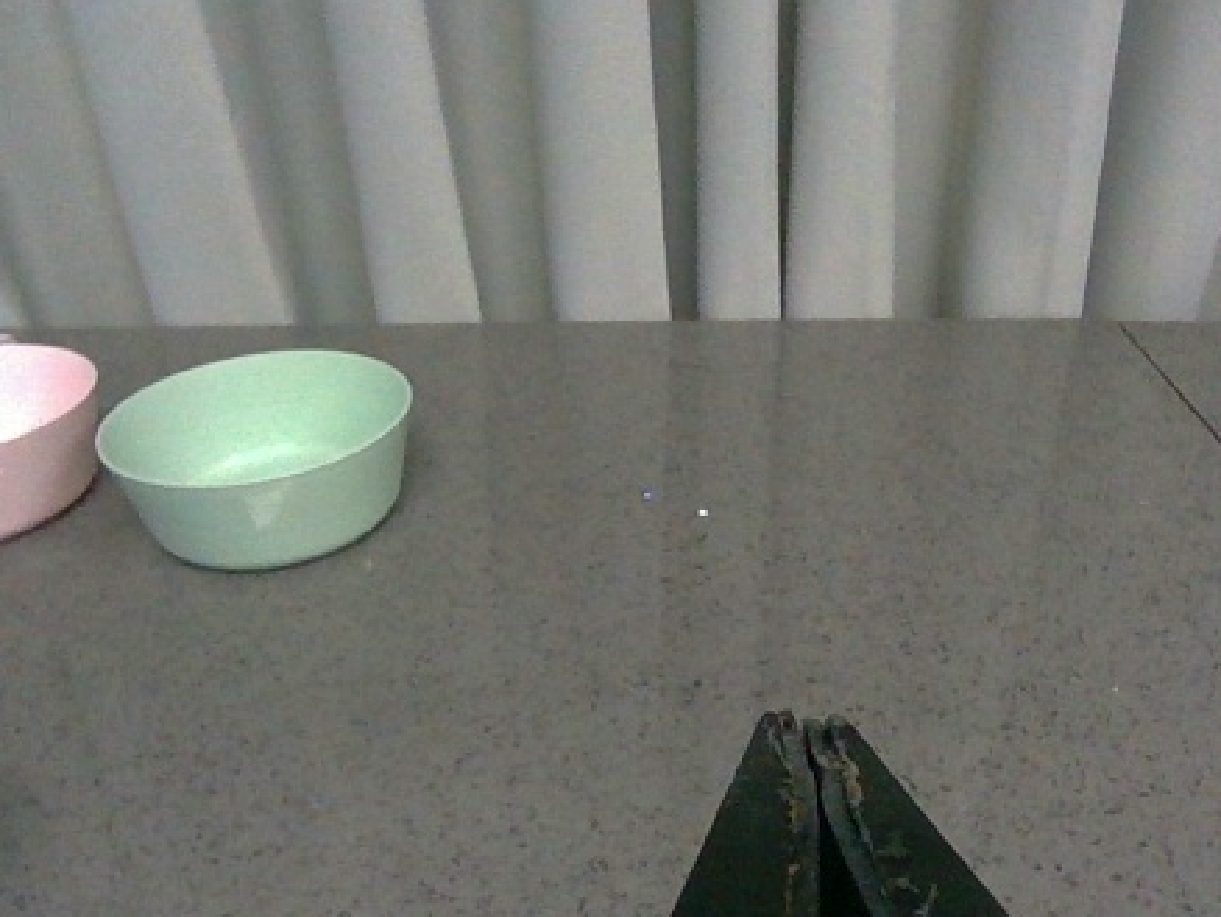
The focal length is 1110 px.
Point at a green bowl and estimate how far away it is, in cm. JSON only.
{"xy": [285, 436], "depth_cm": 48.8}
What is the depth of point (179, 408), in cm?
45.9
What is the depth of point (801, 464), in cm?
48.1
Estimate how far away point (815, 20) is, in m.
0.533
